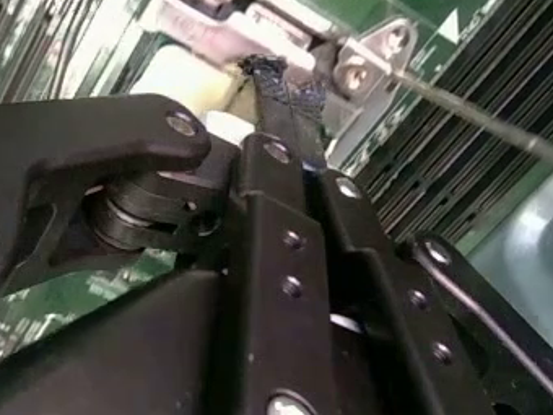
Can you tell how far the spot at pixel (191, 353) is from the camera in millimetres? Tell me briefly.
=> About 74 mm.
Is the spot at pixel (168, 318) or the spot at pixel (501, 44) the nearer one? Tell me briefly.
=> The nearer one is the spot at pixel (168, 318).
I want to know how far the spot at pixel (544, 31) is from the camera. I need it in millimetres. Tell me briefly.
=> About 158 mm from the camera.
